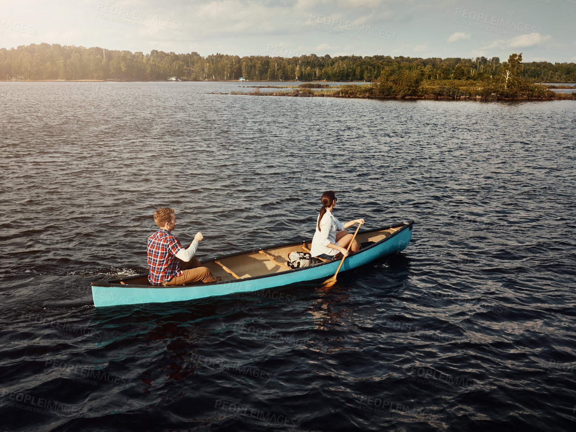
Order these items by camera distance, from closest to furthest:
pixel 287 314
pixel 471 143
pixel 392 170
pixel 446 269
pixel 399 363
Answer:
pixel 399 363, pixel 287 314, pixel 446 269, pixel 392 170, pixel 471 143

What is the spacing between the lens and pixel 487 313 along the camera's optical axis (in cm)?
1040

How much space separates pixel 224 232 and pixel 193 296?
17.8 ft

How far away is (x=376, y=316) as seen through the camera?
10.3 m

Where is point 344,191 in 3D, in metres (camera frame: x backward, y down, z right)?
(-21.86, -1.37, 3.17)

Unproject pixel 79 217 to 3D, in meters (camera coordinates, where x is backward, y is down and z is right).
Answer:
(-16.07, 0.07, -8.73)

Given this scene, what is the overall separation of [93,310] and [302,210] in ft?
35.0

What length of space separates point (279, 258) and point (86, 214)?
367 inches

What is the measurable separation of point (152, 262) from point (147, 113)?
5286 cm

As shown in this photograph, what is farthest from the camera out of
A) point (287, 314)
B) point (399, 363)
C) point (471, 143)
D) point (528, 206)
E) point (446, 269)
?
point (471, 143)

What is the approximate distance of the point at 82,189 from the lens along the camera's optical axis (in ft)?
65.5

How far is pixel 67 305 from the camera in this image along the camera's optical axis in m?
9.95

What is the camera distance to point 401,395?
24.7ft

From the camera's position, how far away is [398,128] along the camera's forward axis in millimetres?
47617

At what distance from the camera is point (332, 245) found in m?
11.6

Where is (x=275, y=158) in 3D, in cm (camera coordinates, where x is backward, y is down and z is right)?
(-3022, -444, -96)

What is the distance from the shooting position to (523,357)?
28.7ft

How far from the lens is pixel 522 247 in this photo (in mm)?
14506

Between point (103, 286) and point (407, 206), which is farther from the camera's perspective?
point (407, 206)

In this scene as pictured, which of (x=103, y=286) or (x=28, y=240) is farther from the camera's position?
(x=28, y=240)

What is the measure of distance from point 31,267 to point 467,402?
12139mm

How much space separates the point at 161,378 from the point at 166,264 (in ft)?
9.40

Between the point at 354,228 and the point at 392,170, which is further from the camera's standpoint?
the point at 392,170
